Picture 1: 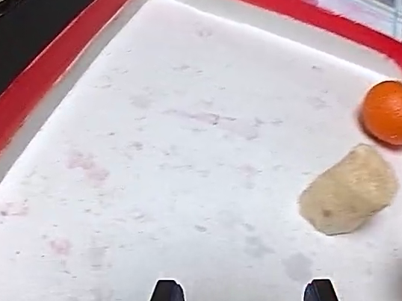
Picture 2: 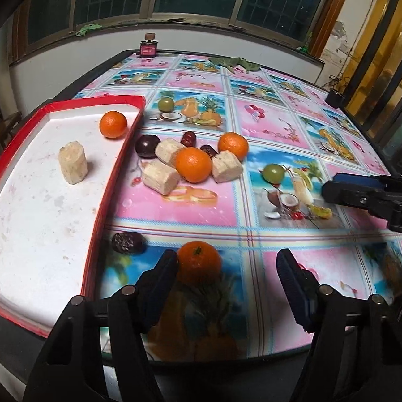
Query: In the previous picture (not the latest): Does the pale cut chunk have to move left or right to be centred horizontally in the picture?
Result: left
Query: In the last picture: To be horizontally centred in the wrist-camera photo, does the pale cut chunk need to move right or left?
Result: right
